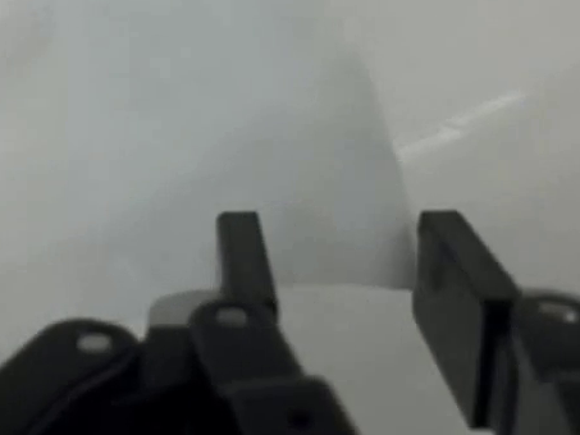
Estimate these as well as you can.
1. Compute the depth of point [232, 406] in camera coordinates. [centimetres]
10.1
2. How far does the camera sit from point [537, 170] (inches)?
12.0
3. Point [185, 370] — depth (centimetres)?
12.4
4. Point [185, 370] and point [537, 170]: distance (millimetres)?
206
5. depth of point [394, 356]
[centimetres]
30.6
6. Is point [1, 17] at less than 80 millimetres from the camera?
No.
